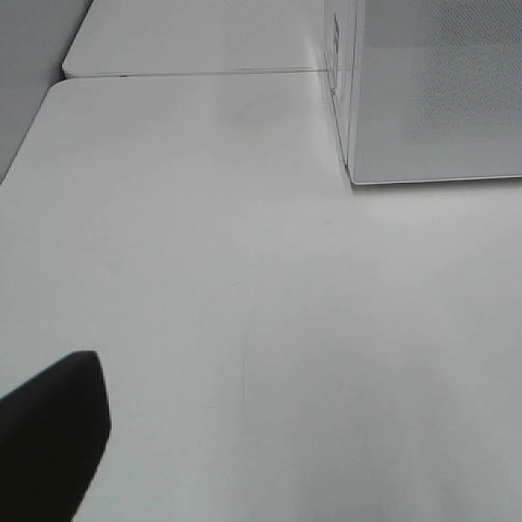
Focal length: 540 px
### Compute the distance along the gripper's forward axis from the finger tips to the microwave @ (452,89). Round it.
The microwave @ (452,89) is 38 centimetres ahead.

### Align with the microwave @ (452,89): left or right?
Right, that's it.

